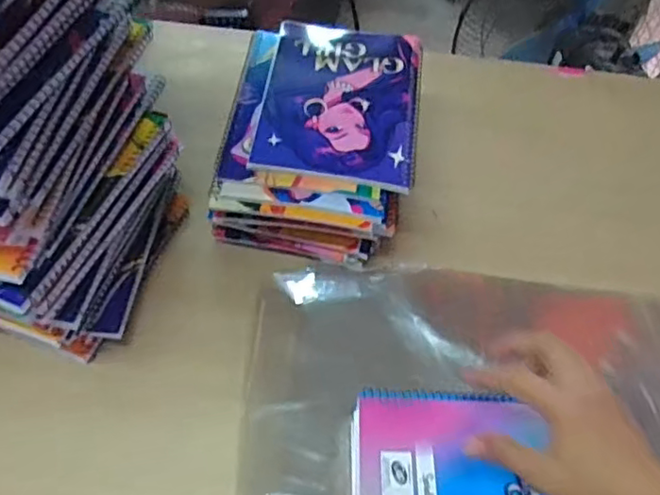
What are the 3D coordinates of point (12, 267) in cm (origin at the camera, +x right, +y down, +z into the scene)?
(-20.9, 1.3, 40.0)

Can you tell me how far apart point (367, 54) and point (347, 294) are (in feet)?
0.831

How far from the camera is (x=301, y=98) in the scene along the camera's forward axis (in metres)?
0.594

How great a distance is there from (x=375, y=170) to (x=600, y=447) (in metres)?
0.296

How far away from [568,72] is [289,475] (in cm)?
63.3

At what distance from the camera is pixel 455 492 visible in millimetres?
454

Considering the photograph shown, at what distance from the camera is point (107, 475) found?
1.664 ft

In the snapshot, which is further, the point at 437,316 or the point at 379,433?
the point at 437,316

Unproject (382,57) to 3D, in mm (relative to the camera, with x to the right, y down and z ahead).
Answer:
(56, -200, 639)

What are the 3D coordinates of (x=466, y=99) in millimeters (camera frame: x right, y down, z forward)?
(186, -200, 824)

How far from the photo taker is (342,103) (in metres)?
0.595

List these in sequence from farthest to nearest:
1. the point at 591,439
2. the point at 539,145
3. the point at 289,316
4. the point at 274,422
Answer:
1. the point at 539,145
2. the point at 289,316
3. the point at 274,422
4. the point at 591,439

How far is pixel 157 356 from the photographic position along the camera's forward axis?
1.895 ft

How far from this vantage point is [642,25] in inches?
77.18

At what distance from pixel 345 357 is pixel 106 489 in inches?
9.19

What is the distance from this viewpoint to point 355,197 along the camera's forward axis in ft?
1.780

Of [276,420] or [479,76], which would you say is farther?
[479,76]

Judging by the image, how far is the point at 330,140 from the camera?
570 millimetres

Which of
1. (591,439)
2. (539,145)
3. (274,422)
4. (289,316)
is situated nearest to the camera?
(591,439)

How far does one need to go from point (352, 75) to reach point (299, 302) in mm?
236

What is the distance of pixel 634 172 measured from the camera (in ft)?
2.611

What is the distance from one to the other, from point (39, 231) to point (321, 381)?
275 millimetres

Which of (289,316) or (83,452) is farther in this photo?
(289,316)
